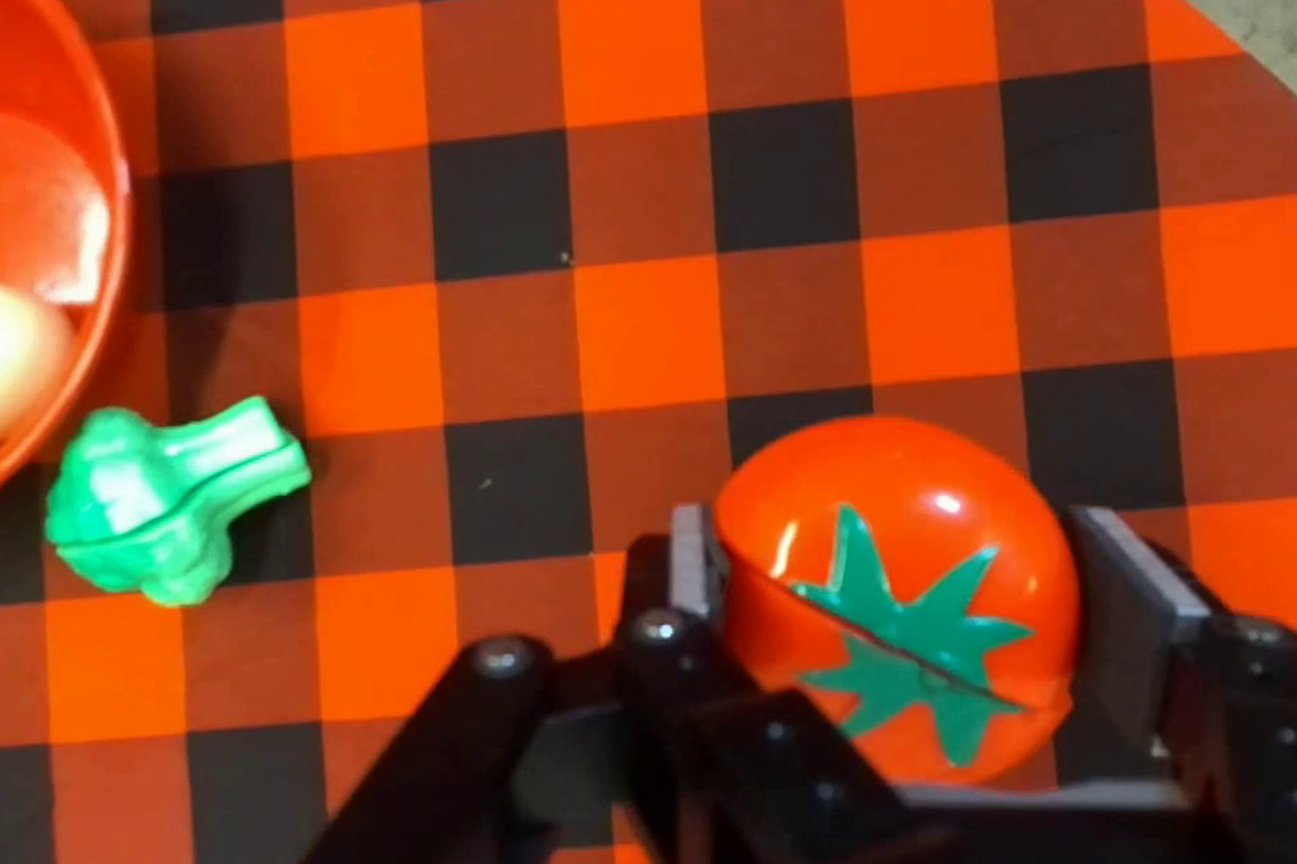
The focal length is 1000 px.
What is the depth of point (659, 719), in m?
0.110
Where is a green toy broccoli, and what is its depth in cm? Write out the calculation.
Pixel: (170, 500)
Opposite edges: (86, 580), (240, 401)
Span in the image = √((240 - 86)² + (580 - 401)²) = 236 px
Physical span ≈ 5.9 cm
Depth = focal length · physical span / span in the image = 1000 · 5.9 / 236 = 25.0 cm
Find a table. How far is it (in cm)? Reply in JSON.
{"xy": [645, 332], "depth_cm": 27.9}
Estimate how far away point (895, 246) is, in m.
0.273
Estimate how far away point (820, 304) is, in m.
0.275
